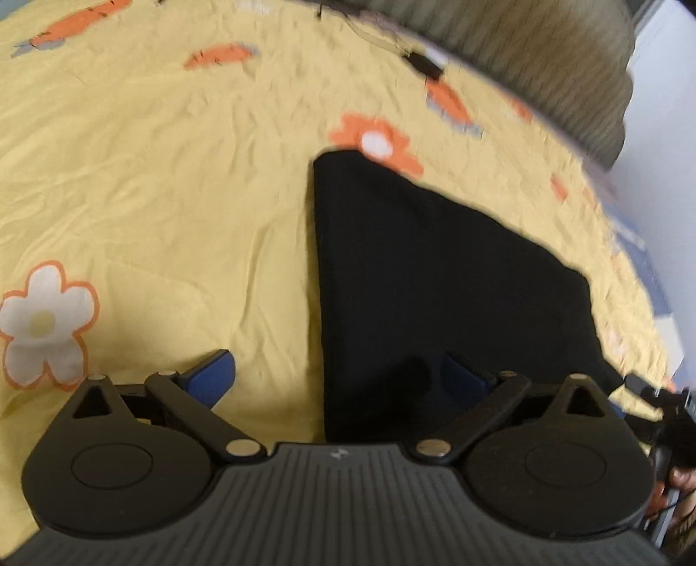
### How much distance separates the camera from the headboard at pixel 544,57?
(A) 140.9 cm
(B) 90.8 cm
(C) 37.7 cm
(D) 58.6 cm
(B) 90.8 cm

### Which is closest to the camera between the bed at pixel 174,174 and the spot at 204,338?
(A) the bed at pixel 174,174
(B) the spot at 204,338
(B) the spot at 204,338

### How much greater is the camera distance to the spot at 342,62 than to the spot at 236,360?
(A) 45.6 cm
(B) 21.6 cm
(B) 21.6 cm

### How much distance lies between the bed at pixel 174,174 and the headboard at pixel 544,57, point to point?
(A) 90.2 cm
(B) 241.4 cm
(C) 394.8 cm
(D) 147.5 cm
(D) 147.5 cm

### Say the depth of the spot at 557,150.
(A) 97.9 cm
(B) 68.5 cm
(B) 68.5 cm

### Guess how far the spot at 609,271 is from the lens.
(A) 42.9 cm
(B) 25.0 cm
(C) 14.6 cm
(A) 42.9 cm

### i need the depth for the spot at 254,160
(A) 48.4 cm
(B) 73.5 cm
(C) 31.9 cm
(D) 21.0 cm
(D) 21.0 cm

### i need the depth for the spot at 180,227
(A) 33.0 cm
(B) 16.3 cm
(B) 16.3 cm

